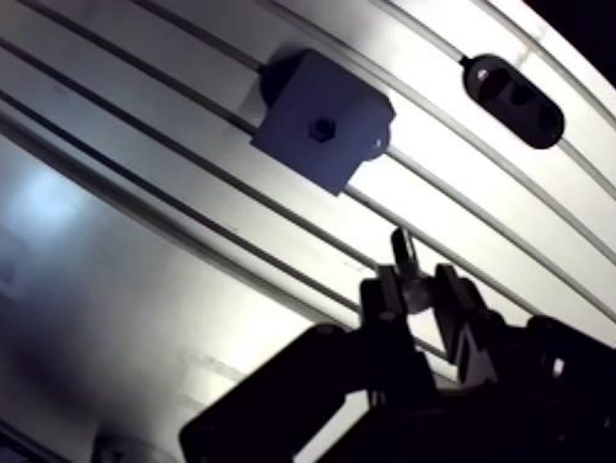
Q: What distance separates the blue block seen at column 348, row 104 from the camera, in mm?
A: 310 mm
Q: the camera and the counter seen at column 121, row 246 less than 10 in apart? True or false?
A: false
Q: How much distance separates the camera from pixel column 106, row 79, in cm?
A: 38.3 cm
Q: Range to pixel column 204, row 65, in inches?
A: 14.7 in
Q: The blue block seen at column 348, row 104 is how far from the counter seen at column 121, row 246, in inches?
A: 10.7 in
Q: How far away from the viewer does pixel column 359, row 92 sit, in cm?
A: 30.6 cm
